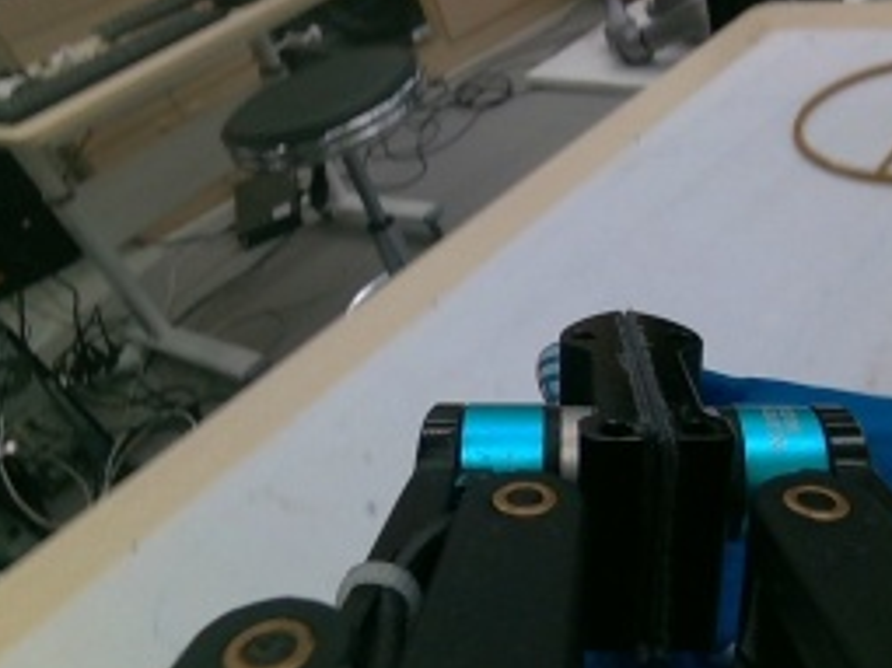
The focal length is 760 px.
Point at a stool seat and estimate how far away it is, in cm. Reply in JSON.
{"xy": [316, 113], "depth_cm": 105.2}
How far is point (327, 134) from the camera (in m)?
1.03
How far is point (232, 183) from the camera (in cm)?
242.6
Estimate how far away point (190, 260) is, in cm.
218.5
